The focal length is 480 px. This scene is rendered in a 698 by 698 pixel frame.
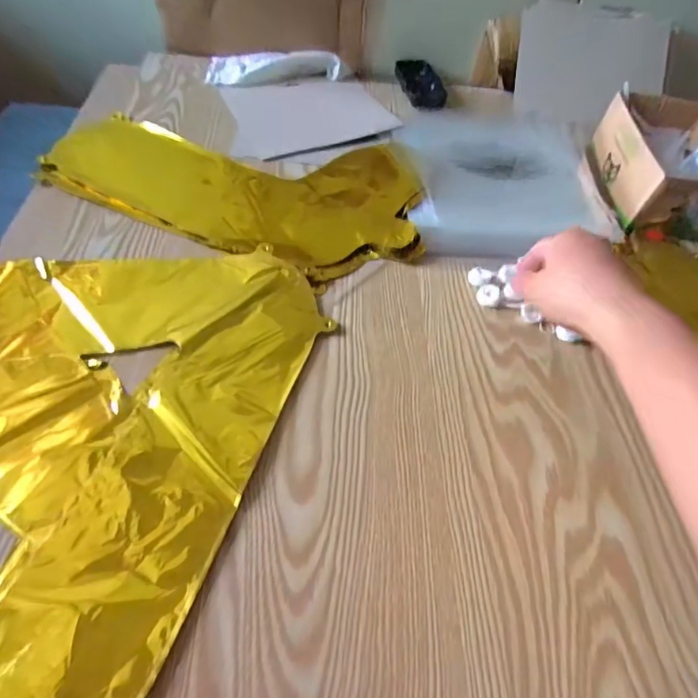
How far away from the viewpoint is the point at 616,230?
0.53 meters

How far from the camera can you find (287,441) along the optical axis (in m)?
0.36

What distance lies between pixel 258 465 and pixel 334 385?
9.0 centimetres

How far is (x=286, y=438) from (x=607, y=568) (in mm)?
237

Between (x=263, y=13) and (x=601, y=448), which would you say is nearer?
(x=601, y=448)

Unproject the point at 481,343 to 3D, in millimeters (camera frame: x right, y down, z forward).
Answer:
(119, -5, 434)

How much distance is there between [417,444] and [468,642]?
13.1 centimetres

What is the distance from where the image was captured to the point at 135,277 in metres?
0.45

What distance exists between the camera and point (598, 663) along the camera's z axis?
288 mm

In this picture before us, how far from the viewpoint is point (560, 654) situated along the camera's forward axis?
29.0 centimetres

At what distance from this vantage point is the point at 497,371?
41.6cm

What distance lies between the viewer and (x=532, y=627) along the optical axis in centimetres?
29.7

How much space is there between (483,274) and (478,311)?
1.65 inches

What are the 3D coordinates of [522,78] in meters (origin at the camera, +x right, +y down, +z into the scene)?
(0.237, -0.368, 0.656)

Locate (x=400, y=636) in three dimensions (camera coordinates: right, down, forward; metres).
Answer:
(0.031, 0.172, 0.289)

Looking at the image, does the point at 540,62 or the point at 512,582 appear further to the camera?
the point at 540,62

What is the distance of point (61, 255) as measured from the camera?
1.491 ft

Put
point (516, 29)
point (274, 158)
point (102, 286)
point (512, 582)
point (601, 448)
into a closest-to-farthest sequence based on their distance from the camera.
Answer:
point (512, 582) < point (601, 448) < point (102, 286) < point (274, 158) < point (516, 29)

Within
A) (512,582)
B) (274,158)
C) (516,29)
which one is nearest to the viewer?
(512,582)

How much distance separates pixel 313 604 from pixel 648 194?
514 mm

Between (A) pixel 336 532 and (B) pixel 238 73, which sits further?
(B) pixel 238 73

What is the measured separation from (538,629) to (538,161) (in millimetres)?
507

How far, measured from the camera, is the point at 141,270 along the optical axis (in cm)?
45.3
